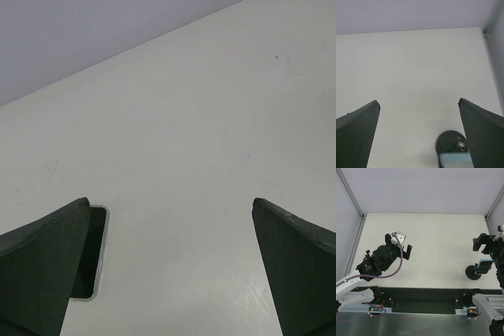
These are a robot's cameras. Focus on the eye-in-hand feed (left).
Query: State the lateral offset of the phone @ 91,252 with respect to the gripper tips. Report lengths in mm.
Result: left by 130 mm
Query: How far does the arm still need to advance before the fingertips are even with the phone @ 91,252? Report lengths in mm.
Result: 98 mm
